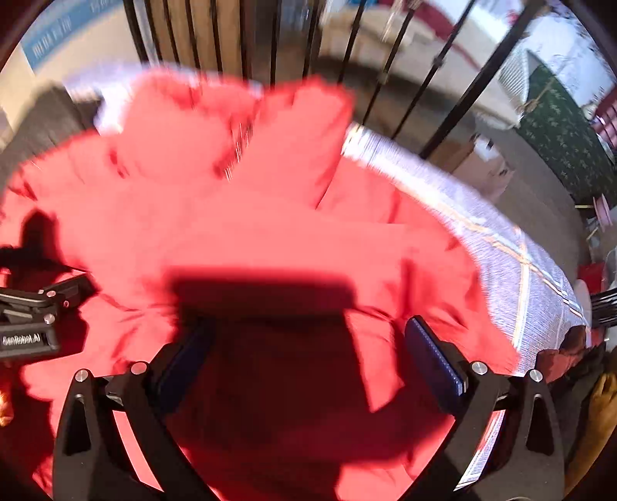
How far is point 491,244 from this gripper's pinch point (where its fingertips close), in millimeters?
270

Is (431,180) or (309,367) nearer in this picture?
(309,367)

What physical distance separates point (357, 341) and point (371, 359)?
0.51 inches

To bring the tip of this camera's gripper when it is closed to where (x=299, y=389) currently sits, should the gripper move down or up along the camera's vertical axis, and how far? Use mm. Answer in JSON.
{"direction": "down", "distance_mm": 30}

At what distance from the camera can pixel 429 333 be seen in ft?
0.30

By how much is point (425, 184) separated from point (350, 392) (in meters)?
0.25

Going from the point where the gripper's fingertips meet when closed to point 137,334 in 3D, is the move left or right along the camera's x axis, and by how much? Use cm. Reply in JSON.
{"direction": "left", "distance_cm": 8.8}

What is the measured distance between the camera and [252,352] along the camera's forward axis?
0.11m

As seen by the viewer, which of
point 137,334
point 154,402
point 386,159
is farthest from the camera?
point 386,159

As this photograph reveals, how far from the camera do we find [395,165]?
0.26m

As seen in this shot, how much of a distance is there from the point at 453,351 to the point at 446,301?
47mm

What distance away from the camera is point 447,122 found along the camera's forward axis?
0.47 meters

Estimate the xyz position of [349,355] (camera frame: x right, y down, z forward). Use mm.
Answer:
(22, 54, 113)

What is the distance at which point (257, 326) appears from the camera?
11.5cm

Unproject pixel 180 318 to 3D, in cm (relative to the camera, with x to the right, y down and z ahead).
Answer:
(-6.4, 3.4, 10.5)

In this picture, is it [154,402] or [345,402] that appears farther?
[345,402]

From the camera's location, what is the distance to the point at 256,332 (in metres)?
0.11

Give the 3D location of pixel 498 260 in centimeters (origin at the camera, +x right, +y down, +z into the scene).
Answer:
(25.0, 1.3, 23.8)

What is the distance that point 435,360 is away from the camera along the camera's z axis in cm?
7.8

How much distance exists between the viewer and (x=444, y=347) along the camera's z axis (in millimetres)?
81

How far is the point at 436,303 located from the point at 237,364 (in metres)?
0.11

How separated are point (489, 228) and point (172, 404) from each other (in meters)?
0.36

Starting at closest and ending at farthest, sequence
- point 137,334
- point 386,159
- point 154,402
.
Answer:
point 154,402 < point 137,334 < point 386,159

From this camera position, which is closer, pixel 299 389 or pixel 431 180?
pixel 299 389

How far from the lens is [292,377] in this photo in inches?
4.04

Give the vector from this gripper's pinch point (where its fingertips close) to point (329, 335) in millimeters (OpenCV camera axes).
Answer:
(10, 8, -11)
